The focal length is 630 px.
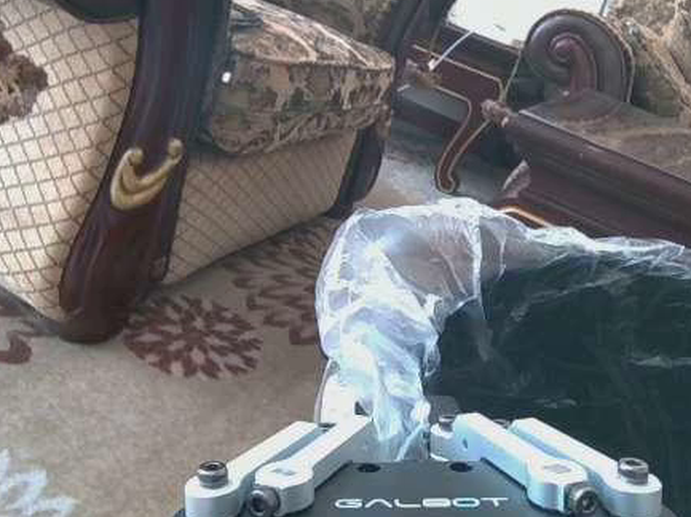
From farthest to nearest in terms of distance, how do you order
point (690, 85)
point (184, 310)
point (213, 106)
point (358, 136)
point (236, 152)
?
point (690, 85)
point (358, 136)
point (184, 310)
point (236, 152)
point (213, 106)

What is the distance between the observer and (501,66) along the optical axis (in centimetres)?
185.7

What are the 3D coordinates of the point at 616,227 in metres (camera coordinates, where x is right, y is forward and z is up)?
(0.289, 0.658, 0.033)

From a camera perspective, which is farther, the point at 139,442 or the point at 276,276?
the point at 276,276

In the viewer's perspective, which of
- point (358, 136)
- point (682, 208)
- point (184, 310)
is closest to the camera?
point (682, 208)

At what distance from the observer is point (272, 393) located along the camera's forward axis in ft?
3.026

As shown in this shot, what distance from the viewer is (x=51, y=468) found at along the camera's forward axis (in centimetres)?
69.9

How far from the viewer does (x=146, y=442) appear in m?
0.771

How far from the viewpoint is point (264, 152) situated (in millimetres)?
995

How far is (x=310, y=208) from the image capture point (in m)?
1.375

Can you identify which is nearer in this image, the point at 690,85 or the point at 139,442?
the point at 139,442

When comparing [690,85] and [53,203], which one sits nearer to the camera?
[53,203]

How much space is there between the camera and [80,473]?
27.79 inches

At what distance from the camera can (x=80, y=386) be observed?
819mm

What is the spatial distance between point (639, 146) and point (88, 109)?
647 millimetres

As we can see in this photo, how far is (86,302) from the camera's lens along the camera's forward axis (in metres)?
0.828

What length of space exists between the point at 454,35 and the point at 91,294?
1430 mm

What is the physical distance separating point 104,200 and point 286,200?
19.65 inches

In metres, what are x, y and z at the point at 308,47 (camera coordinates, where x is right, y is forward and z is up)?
(-0.057, 0.997, 0.333)

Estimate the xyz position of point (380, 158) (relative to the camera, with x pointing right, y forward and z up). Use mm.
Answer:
(88, 1568, 247)

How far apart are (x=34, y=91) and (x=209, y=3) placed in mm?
256

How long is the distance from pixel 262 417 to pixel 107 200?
0.352m

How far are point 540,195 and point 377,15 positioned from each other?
2.414 ft
